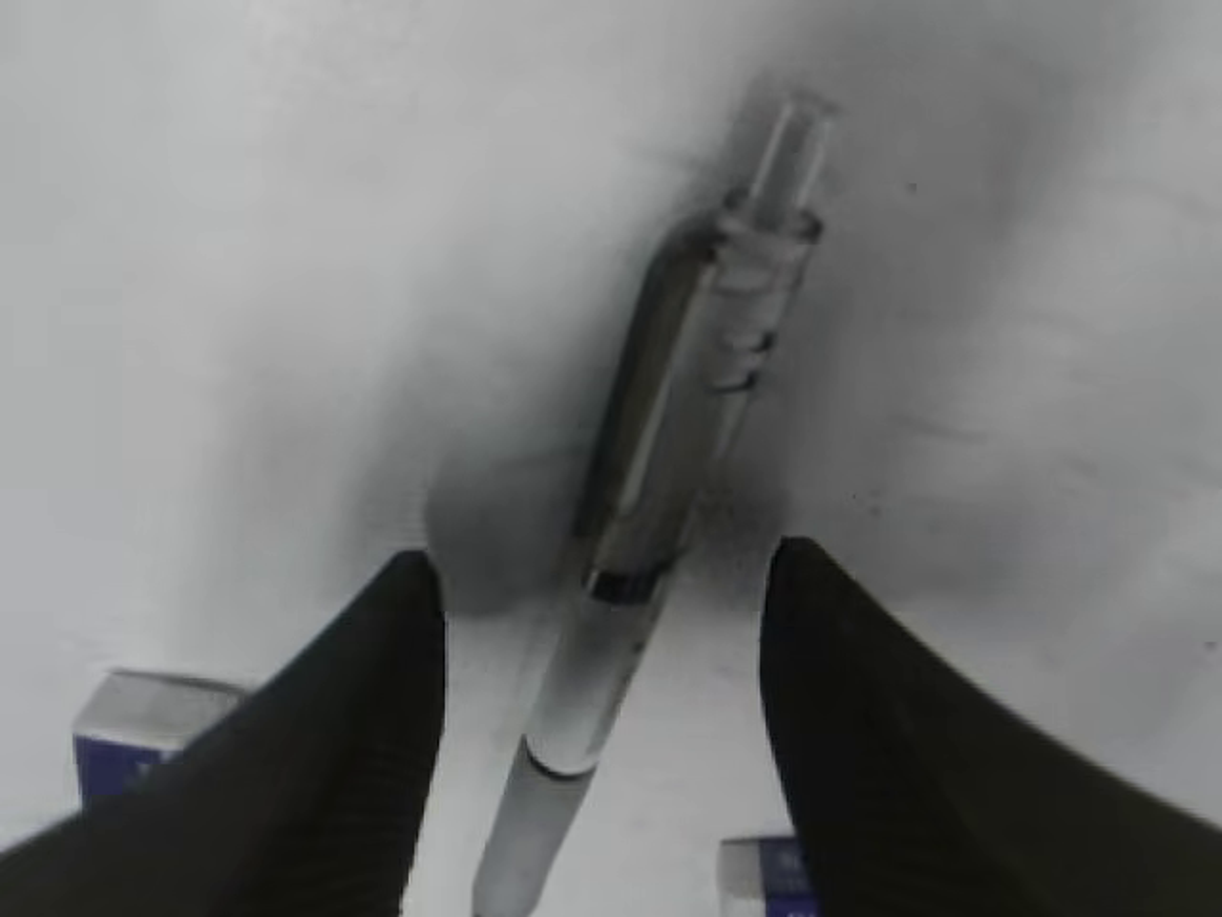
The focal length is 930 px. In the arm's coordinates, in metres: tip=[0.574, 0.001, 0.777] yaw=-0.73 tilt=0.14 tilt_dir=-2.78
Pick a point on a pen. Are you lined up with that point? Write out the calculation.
Pen: at (659, 518)
Spot straight below the gripper: (607, 596)
Gap right in the picture ≈ 0.006 m
Gap up in the picture ≈ 0.014 m
Picture right, in the arm's axes = (cos(yaw), sin(yaw)) = (cos(-0.73), sin(-0.73)) = (0.745, -0.667)
Picture up, in the arm's axes = (-sin(yaw), cos(yaw)) = (0.667, 0.745)
Move = gap right × picture right + gap up × picture up = 0.006 × (0.745, -0.667) + 0.014 × (0.667, 0.745) = (0.014, 0.006) m
Goal = tip + move = (0.574, 0.001) + (0.014, 0.006) = (0.588, 0.007) m
Distance to move = √(0.014² + 0.006²) = 0.015 m
Lined up (within 0.02 m)? 0.015 < 0.02, so yes
